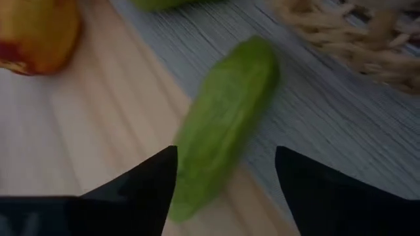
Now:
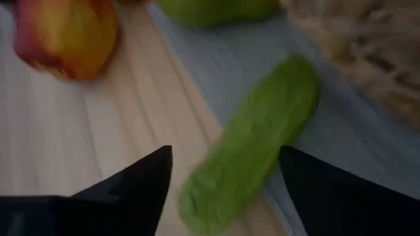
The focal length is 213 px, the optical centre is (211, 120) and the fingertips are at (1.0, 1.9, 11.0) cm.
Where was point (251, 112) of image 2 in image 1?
[212, 89]
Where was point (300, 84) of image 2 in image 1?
[258, 63]
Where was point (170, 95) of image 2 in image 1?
[141, 82]
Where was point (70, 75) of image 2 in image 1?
[30, 68]
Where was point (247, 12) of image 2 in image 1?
out of view
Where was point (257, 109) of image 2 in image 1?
[218, 86]
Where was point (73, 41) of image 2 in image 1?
[31, 30]
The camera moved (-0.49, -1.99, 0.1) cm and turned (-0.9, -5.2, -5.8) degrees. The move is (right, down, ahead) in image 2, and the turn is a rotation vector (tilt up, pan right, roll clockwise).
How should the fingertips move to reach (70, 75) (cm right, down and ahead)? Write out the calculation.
In image 1: (30, 68)
Lens distortion: small
Corrected for the turn = (30, 68) rotated by (0.9, 5.2, 5.8) degrees = (66, 52)
Shift in y = 52 − 75 = -23 px
Pixels from centre = 52 − 120 = -68 px
Depth = (focal length × move down − pixels from centre × move ahead) / shift = (213 × (-1.99) − (-68) × 0.1) / (-23) = (-423.87 − (-6.8)) / (-23) = -417.07 / (-23) = 18.1 cm
Right of the camera = (x − centre x) × depth / focal length = (70 − 211) × 18.1 / 213 = -12.0 cm
Down from the camera = (y − centre y) × depth / focal length = (75 − 120) × 18.1 / 213 = -3.8 cm
Offset = (right, down, depth) − fingertips = (-12.0, -3.8, 18.1) − (1.0, 1.9, 11.0) = (-13.0, -5.7, 7.1) cm
Between the fingers? no
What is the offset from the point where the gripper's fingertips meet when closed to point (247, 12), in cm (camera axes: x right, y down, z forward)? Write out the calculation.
In image 1: out of view, so can't triangulate
Estimated depth ≈ 16.1 cm
Right of the camera = (x − centre x) × depth / focal length = (247 − 211) × 16.1 / 213 = 2.7 cm
Down from the camera = (y − centre y) × depth / focal length = (12 − 120) × 16.1 / 213 = -8.2 cm
Offset = (right, down, depth) − fingertips = (2.7, -8.2, 16.1) − (1.0, 1.9, 11.0) = (1.7, -10.1, 5.1) cm
Between the fingers? no
